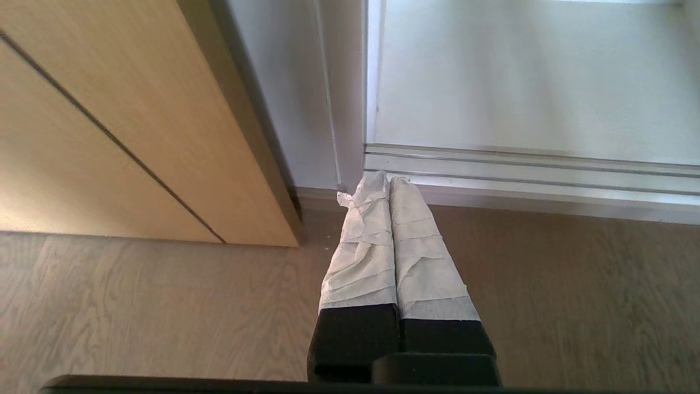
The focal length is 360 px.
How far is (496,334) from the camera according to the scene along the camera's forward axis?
649 mm

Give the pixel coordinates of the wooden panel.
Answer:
(110, 120)

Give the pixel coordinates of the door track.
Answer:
[525, 169]

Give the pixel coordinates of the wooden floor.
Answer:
(137, 306)
